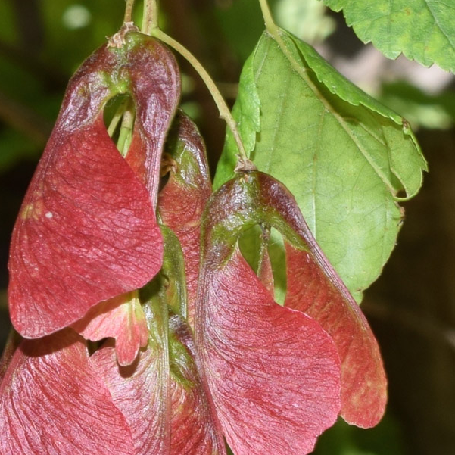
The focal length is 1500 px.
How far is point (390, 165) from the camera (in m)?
0.156
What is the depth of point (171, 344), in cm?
13.1
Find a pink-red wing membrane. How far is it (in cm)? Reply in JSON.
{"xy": [93, 194], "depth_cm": 12.3}
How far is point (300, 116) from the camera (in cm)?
15.7
